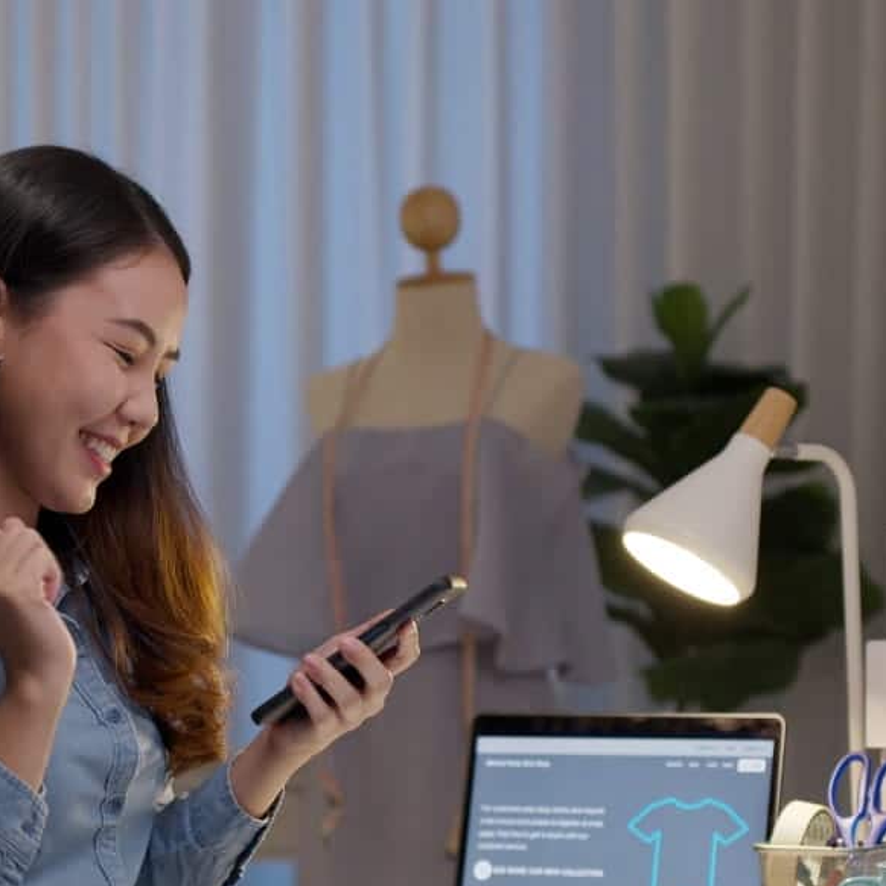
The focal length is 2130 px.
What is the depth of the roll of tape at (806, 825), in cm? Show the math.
Edges: (771, 831), (835, 831)
Actual size ≈ 5.6 cm
Size in the image = 835 - 771 = 64 px
Distance from the camera = focal length * actual size / size in the image = 2130 * 5.6 / 64 = 186.4 cm
